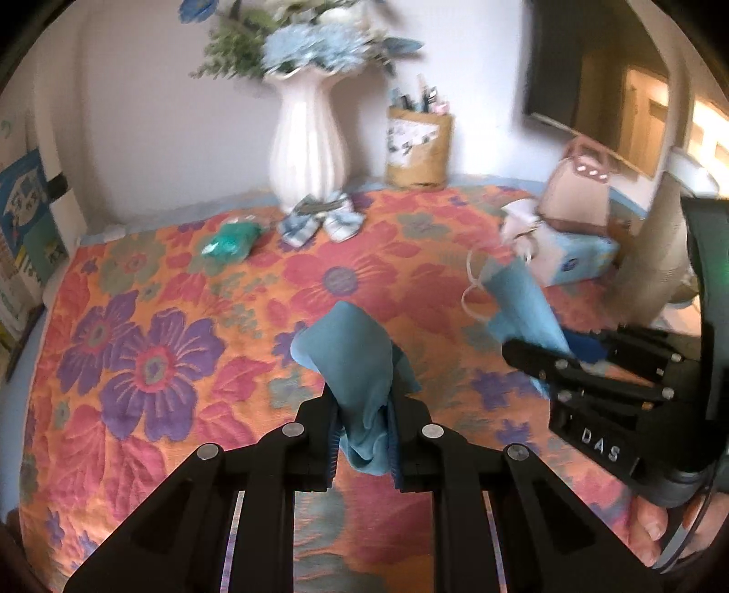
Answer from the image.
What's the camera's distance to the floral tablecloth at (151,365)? about 16.0 cm
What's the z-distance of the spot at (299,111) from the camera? about 23.0 cm
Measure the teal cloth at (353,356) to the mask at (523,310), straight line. about 9.4 cm
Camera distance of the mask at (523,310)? about 13.1 cm
